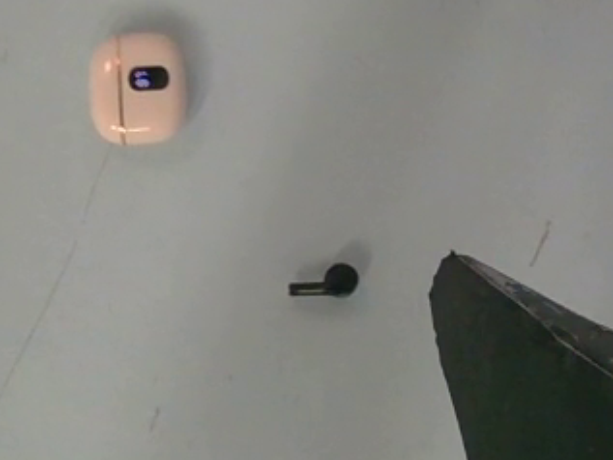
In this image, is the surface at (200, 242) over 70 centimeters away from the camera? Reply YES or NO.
NO
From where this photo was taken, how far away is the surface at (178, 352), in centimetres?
Depth: 37.4 centimeters.
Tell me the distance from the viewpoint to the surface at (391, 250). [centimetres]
It's roughly 39.6 centimeters from the lens.
